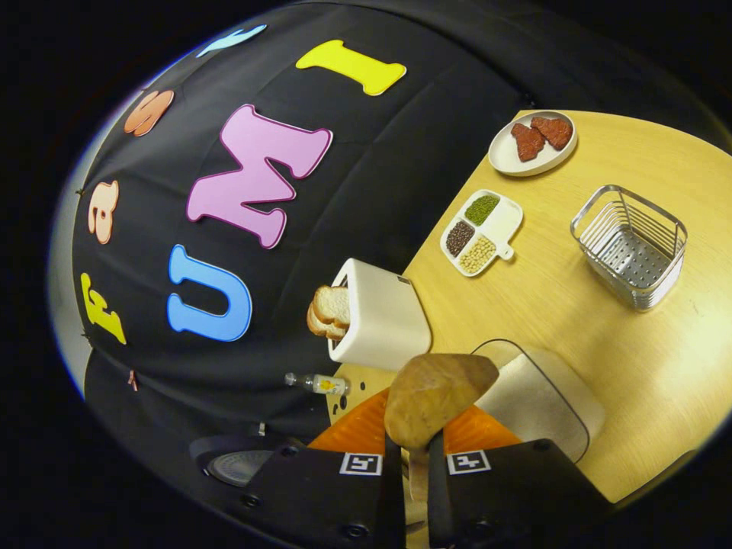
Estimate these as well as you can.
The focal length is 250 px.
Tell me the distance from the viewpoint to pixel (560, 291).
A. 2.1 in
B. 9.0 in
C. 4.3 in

B. 9.0 in

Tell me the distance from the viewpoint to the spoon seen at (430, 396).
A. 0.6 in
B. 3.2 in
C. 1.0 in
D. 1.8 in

B. 3.2 in

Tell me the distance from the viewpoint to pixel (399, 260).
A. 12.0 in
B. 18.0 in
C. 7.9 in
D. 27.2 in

D. 27.2 in

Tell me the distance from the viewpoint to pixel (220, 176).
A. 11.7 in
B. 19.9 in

B. 19.9 in

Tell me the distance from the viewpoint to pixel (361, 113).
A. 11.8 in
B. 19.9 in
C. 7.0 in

B. 19.9 in

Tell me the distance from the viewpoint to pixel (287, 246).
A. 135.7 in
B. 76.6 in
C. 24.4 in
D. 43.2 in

C. 24.4 in

